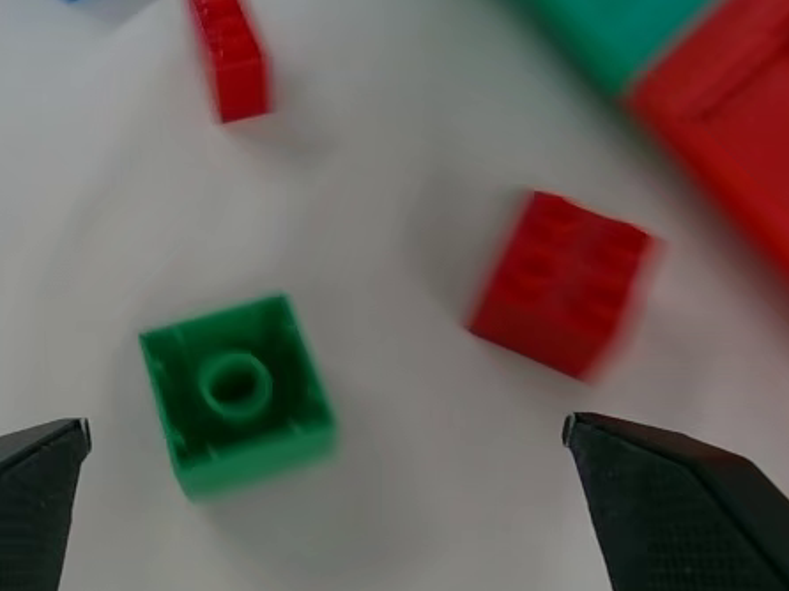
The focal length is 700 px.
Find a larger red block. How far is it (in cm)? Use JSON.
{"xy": [558, 298], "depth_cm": 15.9}
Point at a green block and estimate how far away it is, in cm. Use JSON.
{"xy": [239, 391], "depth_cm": 15.0}
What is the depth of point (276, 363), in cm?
15.3
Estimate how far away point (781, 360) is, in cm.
17.0
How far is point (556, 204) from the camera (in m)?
0.168
